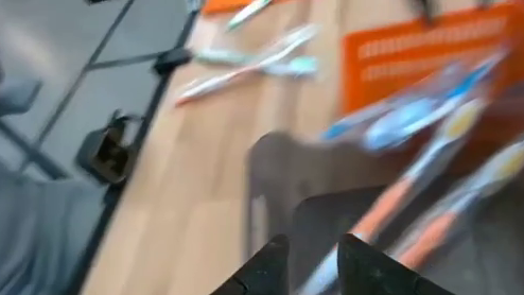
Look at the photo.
At what distance from the camera does the toothbrush near 436,156 appear, in centimeters?
Answer:
Maybe 21.9 cm.
Exercise: find the lateral displacement from the fingertips to the toothbrush near 436,156. Give it in centimeters.
Answer:
Looks like 9.1 cm to the right.
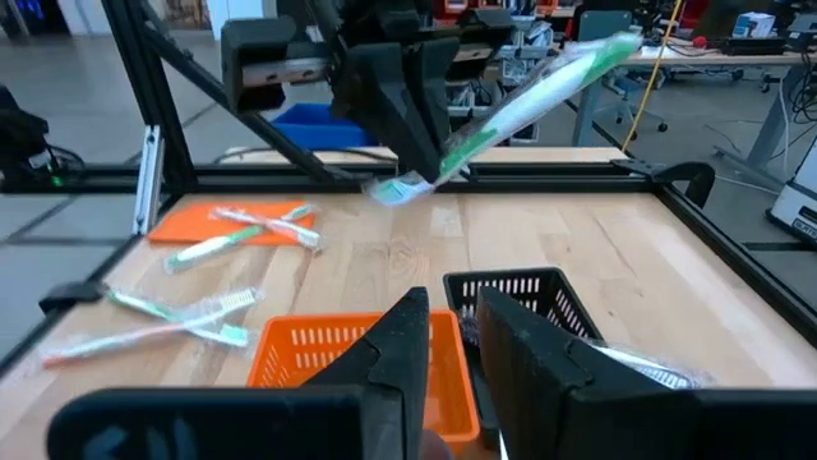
At what distance from the camera does the toothbrush near 236,300 appear, in centimeters?
Answer:
Maybe 39.8 cm.
Exercise: find the lateral displacement from the fingertips to the toothbrush near 236,300. Give it in centimeters.
Answer:
Looks like 17.9 cm to the left.
